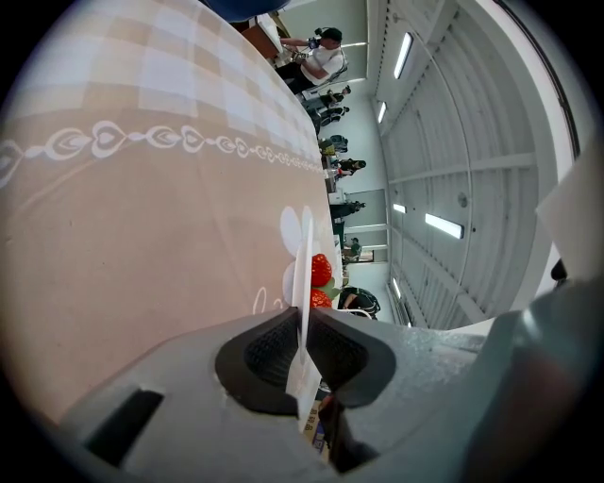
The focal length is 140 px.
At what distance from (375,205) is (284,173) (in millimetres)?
5551

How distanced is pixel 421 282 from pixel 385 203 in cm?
301.1

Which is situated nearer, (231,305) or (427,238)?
(231,305)

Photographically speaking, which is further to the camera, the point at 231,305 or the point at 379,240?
the point at 379,240

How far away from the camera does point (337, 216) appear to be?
164.14 inches

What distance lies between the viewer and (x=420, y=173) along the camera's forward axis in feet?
8.300

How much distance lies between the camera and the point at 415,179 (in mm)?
2971

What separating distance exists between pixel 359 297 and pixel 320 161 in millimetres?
2261

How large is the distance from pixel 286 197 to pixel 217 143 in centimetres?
11.3

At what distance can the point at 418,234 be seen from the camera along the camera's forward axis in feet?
10.889

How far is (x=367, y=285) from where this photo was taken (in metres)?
4.855

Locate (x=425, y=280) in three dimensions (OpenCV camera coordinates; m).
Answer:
(3.265, 1.133, 2.996)

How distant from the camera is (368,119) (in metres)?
3.818

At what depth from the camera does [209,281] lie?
0.078 m

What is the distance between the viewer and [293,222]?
0.203 m

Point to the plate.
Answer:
(305, 256)

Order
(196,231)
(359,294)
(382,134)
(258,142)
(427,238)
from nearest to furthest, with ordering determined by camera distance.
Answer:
(196,231), (258,142), (359,294), (427,238), (382,134)

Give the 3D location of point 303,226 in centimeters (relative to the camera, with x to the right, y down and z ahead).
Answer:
(0.2, -1.9, 24.1)
